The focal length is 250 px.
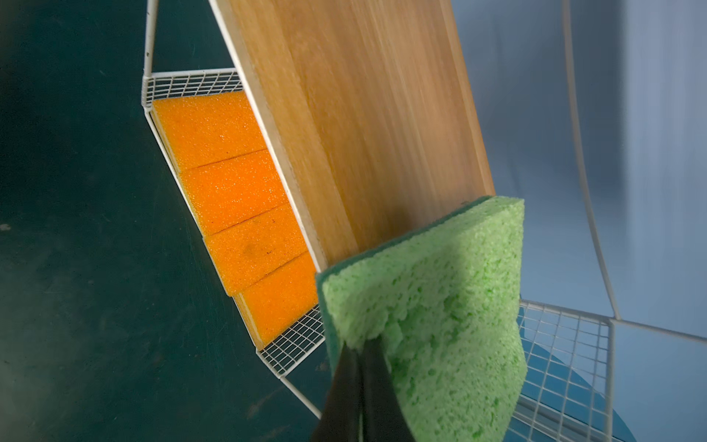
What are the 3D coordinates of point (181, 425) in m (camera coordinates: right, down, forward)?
(-0.192, 0.231, 0.274)

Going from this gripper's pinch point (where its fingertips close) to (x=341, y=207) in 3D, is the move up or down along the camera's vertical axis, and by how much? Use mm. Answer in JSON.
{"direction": "up", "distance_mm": 48}

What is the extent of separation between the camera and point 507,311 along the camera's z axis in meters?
0.133

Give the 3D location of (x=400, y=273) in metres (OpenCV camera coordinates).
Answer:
(0.015, 0.023, 0.085)

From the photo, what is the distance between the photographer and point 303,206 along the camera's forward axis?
4.16 inches

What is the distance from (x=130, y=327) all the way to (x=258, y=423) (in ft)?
0.646

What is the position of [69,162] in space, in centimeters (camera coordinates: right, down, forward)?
(-26.5, -3.3, 22.9)

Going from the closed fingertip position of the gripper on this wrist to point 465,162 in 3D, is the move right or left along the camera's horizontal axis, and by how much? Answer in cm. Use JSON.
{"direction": "right", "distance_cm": 9.0}

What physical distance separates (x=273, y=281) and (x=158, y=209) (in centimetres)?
14.6

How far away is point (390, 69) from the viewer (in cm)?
14.6

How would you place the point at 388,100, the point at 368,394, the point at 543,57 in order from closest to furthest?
the point at 368,394 < the point at 388,100 < the point at 543,57

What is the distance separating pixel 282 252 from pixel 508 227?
264 mm

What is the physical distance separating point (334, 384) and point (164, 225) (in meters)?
0.286

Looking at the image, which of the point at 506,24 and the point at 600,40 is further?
the point at 506,24

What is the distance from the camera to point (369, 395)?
0.198 feet

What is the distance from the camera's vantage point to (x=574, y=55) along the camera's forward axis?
27.3 centimetres

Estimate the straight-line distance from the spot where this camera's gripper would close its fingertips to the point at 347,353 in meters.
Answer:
0.019

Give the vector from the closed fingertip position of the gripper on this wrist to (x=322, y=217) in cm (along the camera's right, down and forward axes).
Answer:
(-1.4, -4.4, 1.6)

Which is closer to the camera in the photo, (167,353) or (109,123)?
(109,123)

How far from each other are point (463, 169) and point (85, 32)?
371 mm

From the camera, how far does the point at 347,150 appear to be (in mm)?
121

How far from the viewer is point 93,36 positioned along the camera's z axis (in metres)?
0.242

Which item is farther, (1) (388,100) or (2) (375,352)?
(1) (388,100)

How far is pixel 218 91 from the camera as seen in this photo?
0.285m

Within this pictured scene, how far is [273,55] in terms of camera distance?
0.100 m

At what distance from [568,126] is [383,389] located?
1.215ft

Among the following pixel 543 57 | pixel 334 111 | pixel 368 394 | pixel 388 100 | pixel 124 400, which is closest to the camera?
pixel 368 394
